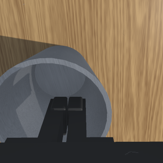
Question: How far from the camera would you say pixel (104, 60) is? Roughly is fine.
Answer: 20 centimetres

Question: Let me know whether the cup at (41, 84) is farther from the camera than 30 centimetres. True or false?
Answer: false

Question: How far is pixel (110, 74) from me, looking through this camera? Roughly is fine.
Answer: 21 centimetres

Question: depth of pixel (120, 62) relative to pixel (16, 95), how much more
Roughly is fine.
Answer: 4 centimetres

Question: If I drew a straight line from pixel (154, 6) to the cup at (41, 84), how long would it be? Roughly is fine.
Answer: 12 centimetres

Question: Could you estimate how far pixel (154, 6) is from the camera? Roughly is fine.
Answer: 18 centimetres

